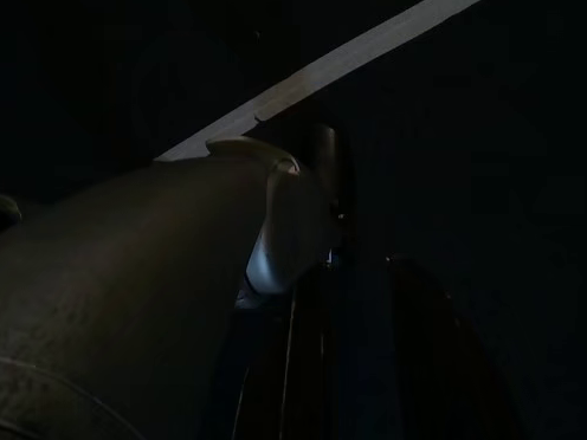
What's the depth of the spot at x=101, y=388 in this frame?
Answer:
Estimated at 91 millimeters.
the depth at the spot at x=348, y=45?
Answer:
The camera is 558 millimeters from the spot at x=348, y=45.
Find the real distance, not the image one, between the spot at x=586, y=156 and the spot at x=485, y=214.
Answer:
Straight line: 137 millimeters.
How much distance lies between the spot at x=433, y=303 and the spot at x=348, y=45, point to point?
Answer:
Around 526 millimeters.
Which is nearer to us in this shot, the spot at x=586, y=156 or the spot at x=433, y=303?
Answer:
The spot at x=433, y=303.
